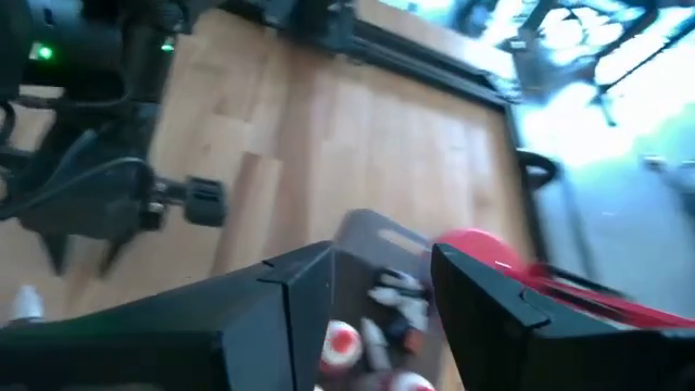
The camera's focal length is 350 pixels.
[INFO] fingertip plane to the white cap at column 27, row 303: 4.9 inches
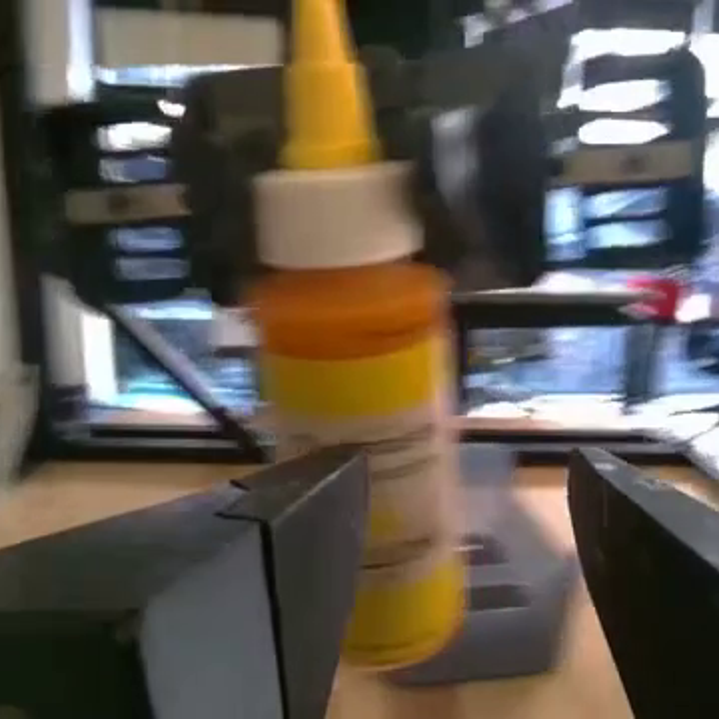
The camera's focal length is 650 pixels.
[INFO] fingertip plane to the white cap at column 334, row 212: 0.3 inches
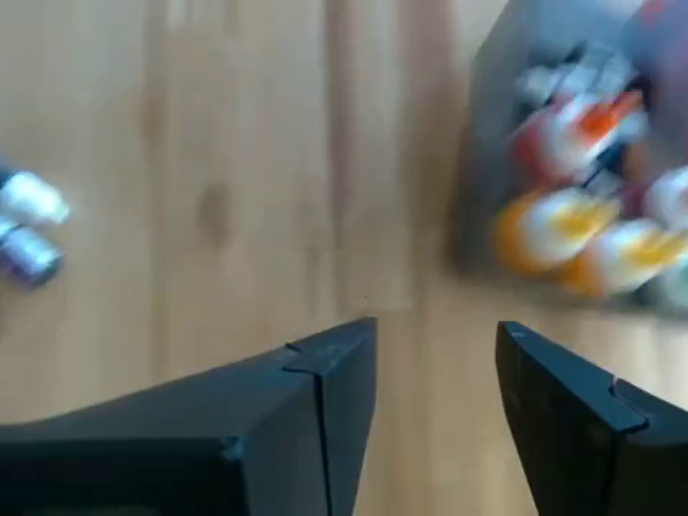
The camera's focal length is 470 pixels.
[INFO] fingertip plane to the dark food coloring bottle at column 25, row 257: 4.1 inches
